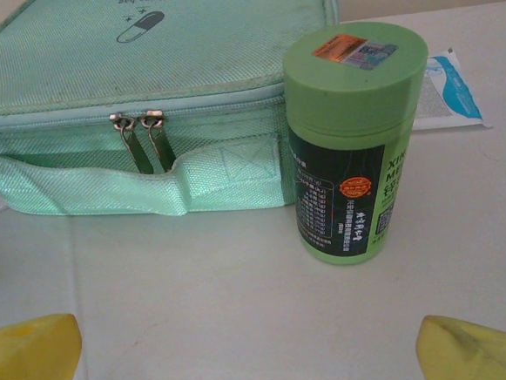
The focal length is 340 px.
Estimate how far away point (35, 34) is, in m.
0.245
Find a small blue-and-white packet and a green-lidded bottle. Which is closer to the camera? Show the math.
Small blue-and-white packet: pixel (450, 87), depth ~ 26.0 cm
Green-lidded bottle: pixel (354, 140), depth ~ 12.0 cm
Comparison: 12.0 < 26.0
Closer to the camera: green-lidded bottle
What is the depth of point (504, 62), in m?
0.274
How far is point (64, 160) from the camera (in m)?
0.191
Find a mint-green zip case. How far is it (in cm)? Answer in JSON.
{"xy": [133, 97], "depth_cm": 15.9}
